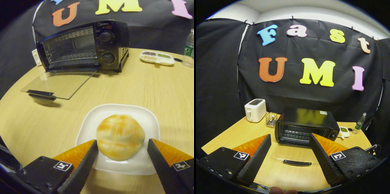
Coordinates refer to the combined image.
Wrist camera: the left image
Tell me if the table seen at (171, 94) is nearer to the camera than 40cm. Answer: yes
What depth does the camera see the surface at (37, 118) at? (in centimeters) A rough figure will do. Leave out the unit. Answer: 25
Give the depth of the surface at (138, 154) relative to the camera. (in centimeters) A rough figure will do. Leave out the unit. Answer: 12
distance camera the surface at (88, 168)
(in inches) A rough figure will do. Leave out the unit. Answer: 4
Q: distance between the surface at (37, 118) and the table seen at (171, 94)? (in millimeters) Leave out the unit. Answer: 376
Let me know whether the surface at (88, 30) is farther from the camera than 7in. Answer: yes
